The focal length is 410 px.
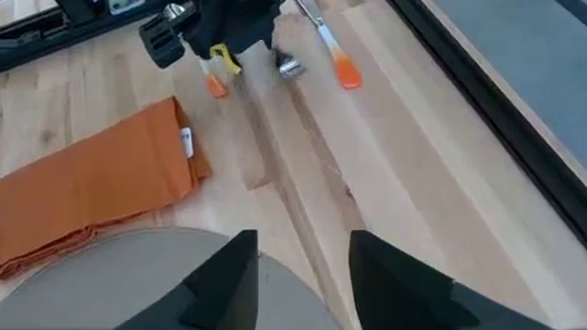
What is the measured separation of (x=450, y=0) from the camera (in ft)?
5.94

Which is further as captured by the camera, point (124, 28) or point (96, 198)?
point (124, 28)

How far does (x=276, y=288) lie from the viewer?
0.33 meters

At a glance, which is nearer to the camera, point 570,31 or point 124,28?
point 124,28

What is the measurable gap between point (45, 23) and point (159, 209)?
1.209 ft

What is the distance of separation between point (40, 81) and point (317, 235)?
0.43 m

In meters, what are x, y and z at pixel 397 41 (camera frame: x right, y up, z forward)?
(0.114, 0.136, 0.461)

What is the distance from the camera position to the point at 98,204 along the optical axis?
37.6cm

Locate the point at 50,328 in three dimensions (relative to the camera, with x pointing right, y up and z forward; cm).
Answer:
(-21.2, -14.2, 33.1)

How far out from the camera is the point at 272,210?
14.52 inches

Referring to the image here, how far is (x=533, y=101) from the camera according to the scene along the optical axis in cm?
145.8

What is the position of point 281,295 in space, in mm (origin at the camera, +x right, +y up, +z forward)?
(-10, -106, 325)

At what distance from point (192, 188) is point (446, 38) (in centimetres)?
30.1

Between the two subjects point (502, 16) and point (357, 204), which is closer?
point (357, 204)

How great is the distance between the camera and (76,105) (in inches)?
18.93

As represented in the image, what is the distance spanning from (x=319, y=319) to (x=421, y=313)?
10.30 inches

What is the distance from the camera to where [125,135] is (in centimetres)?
41.4

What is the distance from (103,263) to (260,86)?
0.24 m

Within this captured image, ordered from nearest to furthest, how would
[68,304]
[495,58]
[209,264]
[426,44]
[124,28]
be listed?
[209,264]
[68,304]
[426,44]
[124,28]
[495,58]

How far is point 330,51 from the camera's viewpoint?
0.47m

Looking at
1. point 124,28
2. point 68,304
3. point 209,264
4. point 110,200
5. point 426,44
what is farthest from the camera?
point 124,28

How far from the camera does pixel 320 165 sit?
0.39 meters

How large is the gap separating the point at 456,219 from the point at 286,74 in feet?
0.77
